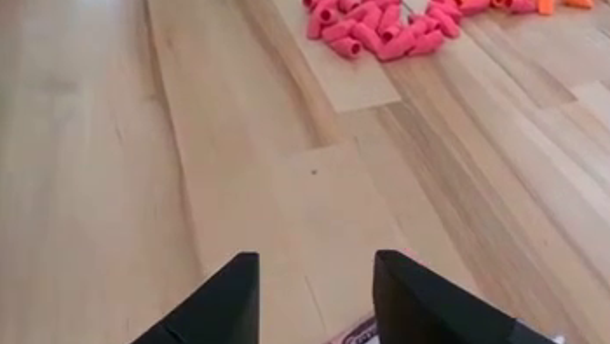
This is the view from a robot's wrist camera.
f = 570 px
### How far away does the spot at pixel 192,173 sit from the point where this was shot in meters?
0.293

### More than 0.2 meters between the camera and the spot at pixel 537,203?
yes

### The spot at pixel 129,318 or the spot at pixel 333,6: which one is farther away from the camera?
spot at pixel 333,6

### the depth at the spot at pixel 609,252 in meters?
0.257

### Guess how far the spot at pixel 478,180 is from the lens. Answer in meters.
0.289

### What depth does the camera see the spot at pixel 171,107 at in meters?
0.335

